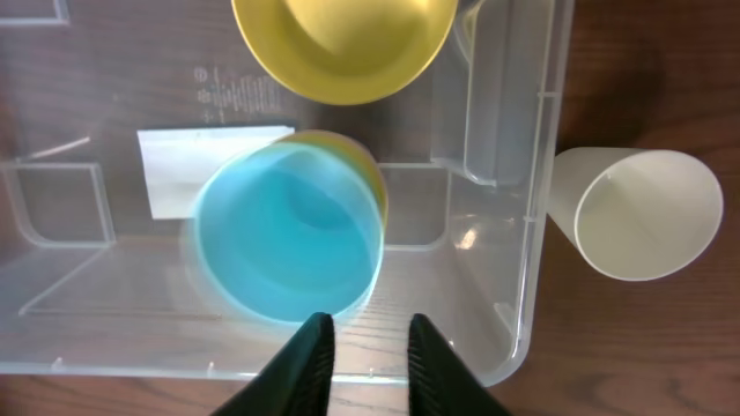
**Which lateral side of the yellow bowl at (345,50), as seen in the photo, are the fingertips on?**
right

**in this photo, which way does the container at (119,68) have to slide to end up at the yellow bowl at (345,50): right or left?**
right

